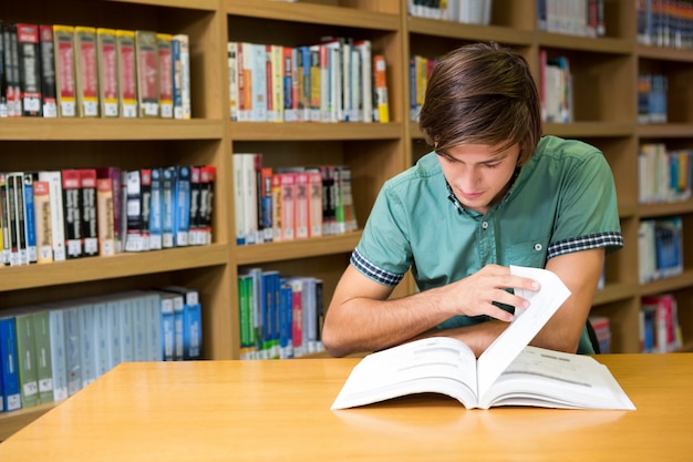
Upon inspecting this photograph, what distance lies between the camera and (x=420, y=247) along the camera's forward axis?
182cm

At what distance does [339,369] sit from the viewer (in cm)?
153

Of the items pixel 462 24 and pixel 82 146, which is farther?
pixel 462 24

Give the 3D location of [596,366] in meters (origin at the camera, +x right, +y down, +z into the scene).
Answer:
(0.43, 0.23, 1.44)

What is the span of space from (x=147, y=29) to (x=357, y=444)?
1975mm

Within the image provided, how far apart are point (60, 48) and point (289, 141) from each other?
3.54 ft

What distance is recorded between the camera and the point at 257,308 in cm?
275

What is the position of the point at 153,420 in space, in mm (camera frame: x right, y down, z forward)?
(-293, 287, 1269)

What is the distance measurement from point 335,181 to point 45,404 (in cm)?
122

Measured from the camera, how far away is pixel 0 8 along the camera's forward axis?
7.86 ft

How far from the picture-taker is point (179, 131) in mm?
2475

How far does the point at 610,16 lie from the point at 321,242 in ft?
6.81

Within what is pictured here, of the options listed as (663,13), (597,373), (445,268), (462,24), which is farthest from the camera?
(663,13)

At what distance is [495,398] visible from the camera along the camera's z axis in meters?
1.24

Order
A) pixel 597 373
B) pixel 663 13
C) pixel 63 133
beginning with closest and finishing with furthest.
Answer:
pixel 597 373
pixel 63 133
pixel 663 13

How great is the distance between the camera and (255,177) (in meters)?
2.72

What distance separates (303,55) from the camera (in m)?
2.82

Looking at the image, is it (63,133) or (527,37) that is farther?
(527,37)

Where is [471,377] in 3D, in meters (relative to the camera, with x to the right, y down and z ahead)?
(0.19, 0.23, 1.30)

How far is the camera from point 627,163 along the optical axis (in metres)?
3.97

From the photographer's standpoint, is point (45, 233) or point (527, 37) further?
point (527, 37)

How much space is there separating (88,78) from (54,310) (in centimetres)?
65

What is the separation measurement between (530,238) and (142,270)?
117 centimetres
